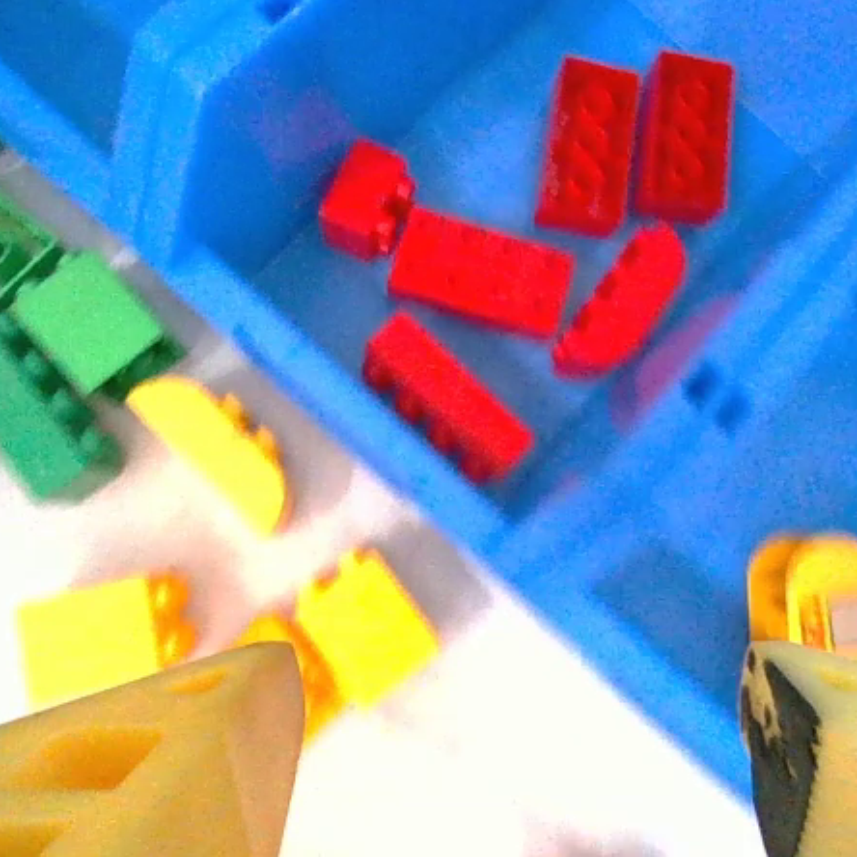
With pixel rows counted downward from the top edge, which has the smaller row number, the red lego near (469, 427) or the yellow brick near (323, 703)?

the red lego

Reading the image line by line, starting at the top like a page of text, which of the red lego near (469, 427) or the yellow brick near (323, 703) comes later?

the yellow brick

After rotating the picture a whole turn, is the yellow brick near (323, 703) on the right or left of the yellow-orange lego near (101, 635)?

right

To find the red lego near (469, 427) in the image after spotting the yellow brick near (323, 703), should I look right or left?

right

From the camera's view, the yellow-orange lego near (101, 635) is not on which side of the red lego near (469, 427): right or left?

right

